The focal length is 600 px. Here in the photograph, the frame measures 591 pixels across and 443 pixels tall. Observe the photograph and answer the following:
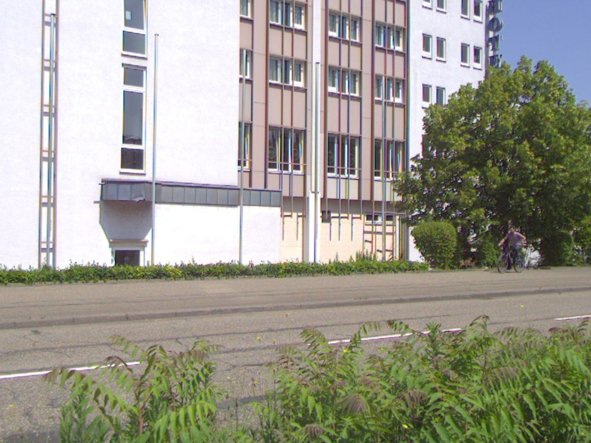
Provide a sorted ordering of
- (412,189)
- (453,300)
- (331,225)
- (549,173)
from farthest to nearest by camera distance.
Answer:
(331,225)
(412,189)
(549,173)
(453,300)

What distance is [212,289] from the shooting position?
46.5ft

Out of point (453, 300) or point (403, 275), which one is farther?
point (403, 275)

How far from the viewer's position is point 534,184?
2743cm

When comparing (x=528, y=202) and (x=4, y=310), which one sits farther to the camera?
(x=528, y=202)

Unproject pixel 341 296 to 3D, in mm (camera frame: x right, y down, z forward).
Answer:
(1000, 1660, 14016)

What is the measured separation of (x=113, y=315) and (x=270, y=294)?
432cm

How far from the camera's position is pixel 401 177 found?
29.0 metres

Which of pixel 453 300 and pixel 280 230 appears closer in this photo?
pixel 453 300

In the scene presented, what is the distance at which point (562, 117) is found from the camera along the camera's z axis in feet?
85.3

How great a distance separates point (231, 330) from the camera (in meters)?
9.43

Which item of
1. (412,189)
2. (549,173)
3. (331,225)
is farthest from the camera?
(331,225)

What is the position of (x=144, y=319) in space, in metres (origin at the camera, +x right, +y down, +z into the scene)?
(-2.66, 1.67, 10.23)

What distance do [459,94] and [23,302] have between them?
22.1 meters

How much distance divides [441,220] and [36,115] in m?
15.8

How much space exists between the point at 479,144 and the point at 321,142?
8.23m

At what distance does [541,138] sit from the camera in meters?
27.1

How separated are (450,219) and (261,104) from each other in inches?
412

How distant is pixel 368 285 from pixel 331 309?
404 centimetres

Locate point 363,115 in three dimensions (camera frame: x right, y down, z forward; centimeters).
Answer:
(366, -567, 3434)

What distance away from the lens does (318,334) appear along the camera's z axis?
31.2 ft

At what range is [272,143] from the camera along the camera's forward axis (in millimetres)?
30728

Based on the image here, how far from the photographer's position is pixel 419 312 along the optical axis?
1243 centimetres
